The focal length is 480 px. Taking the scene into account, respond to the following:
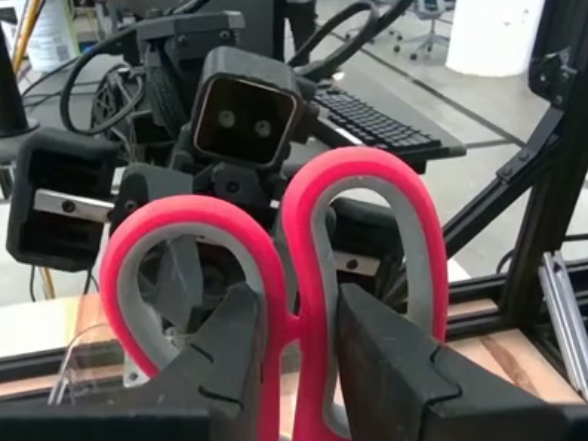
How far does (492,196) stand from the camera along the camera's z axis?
18.38 inches

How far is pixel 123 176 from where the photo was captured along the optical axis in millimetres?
193

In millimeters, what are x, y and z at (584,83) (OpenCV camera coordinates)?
(244, -116, 421)

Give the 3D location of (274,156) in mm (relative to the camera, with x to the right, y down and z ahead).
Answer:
(-10, -31, 234)

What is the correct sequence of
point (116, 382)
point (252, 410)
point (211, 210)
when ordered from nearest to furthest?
point (252, 410) → point (211, 210) → point (116, 382)

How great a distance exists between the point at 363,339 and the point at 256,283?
1.05 inches

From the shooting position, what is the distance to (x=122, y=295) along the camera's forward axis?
0.10 meters

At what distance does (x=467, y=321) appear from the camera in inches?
21.88

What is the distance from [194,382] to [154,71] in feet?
0.82

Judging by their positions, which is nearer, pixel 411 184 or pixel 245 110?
pixel 411 184

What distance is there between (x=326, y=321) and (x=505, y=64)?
187.35 inches

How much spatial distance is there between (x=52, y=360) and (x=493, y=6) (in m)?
4.44

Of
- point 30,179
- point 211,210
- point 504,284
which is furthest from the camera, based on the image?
point 504,284

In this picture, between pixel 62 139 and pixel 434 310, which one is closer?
pixel 434 310

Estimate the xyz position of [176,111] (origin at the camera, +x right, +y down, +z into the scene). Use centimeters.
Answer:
(-6.9, -6.4, 27.6)

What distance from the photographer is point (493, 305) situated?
58.4 cm

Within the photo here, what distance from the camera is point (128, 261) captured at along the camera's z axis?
0.10 metres

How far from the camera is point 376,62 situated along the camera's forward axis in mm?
4962

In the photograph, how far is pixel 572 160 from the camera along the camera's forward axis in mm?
459

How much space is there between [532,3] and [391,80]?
1222mm

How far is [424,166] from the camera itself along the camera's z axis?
820 millimetres

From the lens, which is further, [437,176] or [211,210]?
[437,176]

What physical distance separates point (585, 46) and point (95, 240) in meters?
0.41
